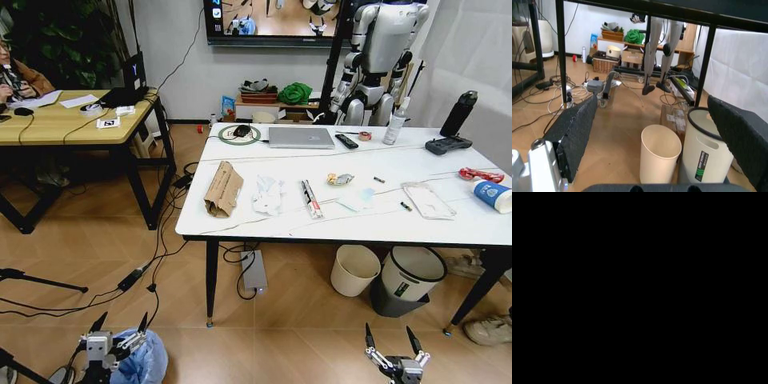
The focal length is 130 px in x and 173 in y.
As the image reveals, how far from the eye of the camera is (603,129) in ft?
3.71

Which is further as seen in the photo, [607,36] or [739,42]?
[607,36]

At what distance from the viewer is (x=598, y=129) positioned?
1116 mm

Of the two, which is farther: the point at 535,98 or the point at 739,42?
the point at 739,42

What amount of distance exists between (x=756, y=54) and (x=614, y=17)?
2.17m

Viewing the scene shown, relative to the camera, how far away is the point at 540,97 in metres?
1.36

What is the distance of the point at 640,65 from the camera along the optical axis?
215.0 centimetres

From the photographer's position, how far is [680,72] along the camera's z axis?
227.9 cm

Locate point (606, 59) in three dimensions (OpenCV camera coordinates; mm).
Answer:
(-535, -437, 2087)

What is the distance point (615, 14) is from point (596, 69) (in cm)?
91.2

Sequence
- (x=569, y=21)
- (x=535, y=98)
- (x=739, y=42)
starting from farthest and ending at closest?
1. (x=569, y=21)
2. (x=739, y=42)
3. (x=535, y=98)

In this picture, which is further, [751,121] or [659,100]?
[659,100]

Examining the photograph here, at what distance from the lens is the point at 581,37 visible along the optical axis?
2529 millimetres

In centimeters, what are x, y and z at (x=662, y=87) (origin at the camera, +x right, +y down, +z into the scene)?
(26.7, -7.3, 148.3)

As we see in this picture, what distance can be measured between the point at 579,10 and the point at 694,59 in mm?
2259

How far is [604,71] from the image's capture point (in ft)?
7.06

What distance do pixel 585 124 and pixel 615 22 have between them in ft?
8.69

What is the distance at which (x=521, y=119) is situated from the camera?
1.08m

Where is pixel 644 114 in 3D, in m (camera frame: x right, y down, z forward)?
(0.058, 0.149, 1.410)

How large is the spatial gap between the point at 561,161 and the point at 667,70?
55.63 inches

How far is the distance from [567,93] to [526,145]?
44.8cm

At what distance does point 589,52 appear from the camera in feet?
8.59

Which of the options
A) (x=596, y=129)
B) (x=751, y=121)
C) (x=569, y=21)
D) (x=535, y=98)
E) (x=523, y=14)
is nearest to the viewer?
(x=751, y=121)
